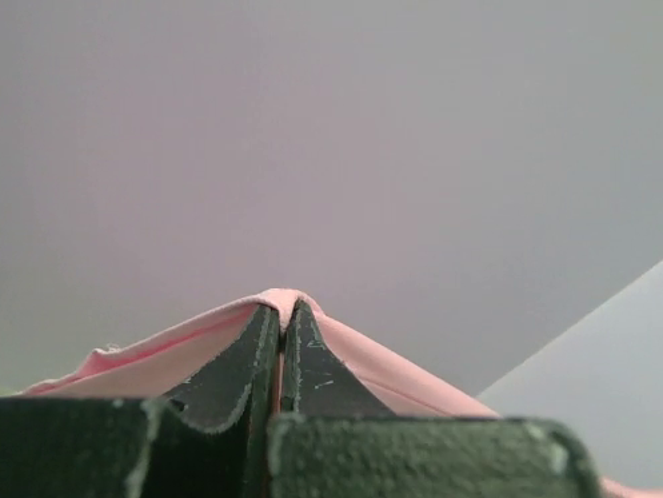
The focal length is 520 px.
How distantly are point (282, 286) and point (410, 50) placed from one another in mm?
329

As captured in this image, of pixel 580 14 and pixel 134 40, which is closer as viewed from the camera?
pixel 134 40

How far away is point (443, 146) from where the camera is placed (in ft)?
2.02

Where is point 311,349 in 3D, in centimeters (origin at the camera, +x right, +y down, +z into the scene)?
(-0.4, 2.0, 10.4)

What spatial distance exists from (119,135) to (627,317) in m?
0.85

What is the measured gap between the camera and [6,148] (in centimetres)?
46.9

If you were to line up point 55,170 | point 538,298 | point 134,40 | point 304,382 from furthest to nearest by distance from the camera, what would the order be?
point 538,298 > point 55,170 > point 134,40 > point 304,382

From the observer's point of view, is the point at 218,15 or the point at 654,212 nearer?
the point at 218,15

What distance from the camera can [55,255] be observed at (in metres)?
0.56

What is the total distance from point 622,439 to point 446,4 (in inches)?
29.09

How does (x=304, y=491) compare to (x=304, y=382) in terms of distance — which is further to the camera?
(x=304, y=382)

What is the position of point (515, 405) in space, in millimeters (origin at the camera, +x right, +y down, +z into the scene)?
(344, 292, 987)

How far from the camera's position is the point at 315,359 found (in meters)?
0.10

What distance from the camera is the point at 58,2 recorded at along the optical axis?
40.9cm

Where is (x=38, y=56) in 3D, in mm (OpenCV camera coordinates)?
(-250, -164, 430)

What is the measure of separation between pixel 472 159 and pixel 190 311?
0.40 meters

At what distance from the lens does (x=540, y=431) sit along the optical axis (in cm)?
3.4

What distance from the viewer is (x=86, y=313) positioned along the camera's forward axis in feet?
2.02

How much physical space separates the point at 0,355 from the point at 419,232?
547 millimetres

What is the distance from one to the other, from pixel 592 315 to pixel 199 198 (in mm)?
747

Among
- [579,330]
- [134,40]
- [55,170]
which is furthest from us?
[579,330]

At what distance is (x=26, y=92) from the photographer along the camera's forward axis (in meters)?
0.45

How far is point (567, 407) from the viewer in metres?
0.93
